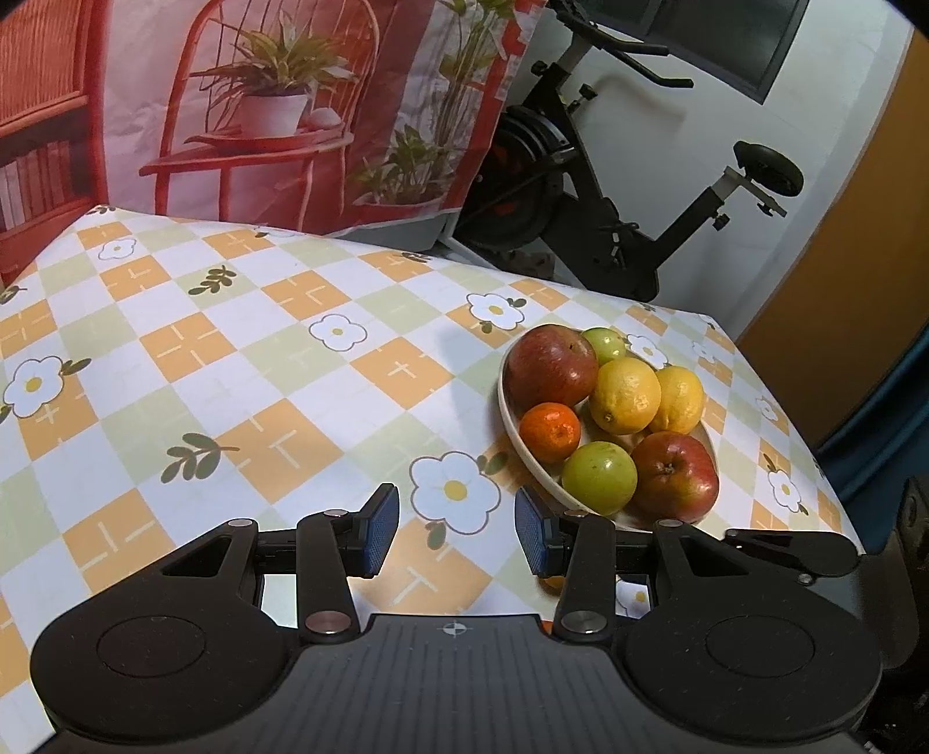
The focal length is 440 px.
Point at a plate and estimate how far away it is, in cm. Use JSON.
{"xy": [537, 470], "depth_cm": 24.8}
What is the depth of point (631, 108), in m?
1.132
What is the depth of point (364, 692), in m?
0.045
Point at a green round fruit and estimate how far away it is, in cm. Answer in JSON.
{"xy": [598, 472], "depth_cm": 24.0}
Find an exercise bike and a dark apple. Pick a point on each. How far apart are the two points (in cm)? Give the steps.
Exercise bike: at (517, 202), depth ≈ 126.4 cm
Dark apple: at (550, 365), depth ≈ 27.4 cm
Gap in the image plane ≈ 59.7 cm
Depth gap = 126.4 − 27.4 = 99.0 cm
Straight-line distance = √(gap in the image plane² + depth gap²) = √(59.7² + 99.0²) = 115.6 cm
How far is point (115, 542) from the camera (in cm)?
15.9
